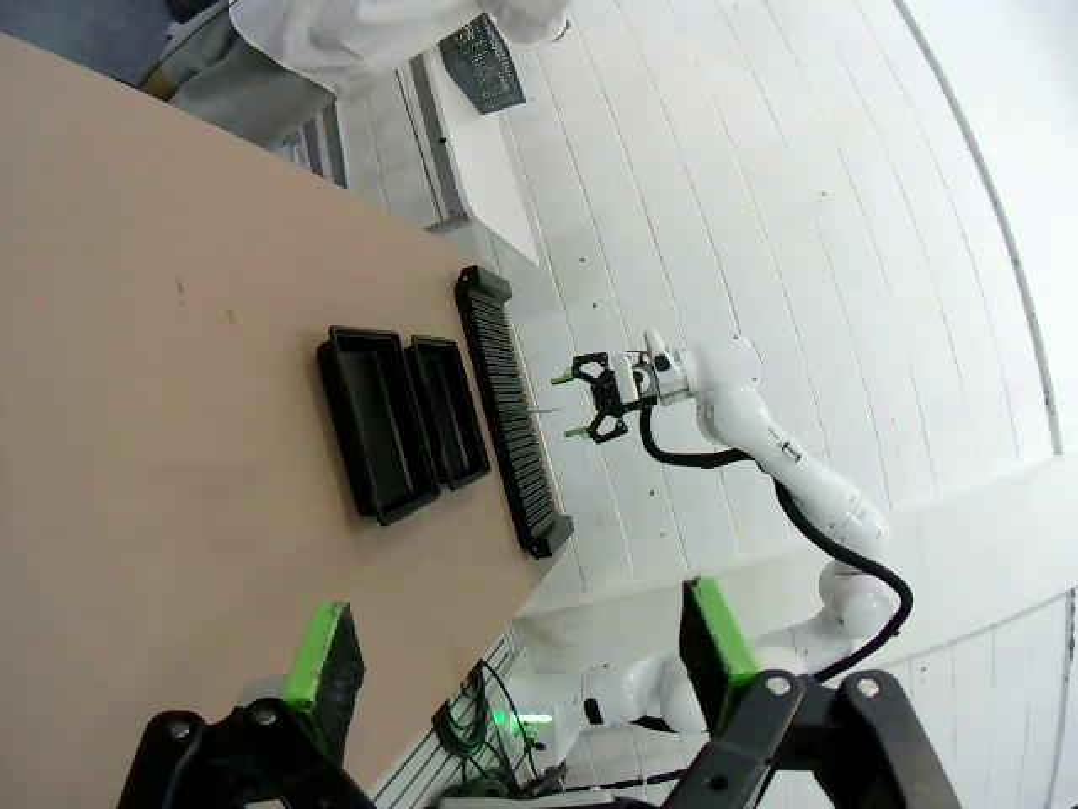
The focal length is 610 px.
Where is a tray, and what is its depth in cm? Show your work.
Position in the image: (373, 369)
Endpoints: (353, 328), (402, 518)
Span in the image = √((402 − 353)² + (518 − 328)²) = 196 px
Actual span ≈ 19.1 cm
Distance = focal length × actual span / span in the image = 610 × 19.1 / 196 = 59.4 cm
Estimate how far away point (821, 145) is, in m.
1.933
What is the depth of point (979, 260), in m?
1.751
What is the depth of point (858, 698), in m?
0.085
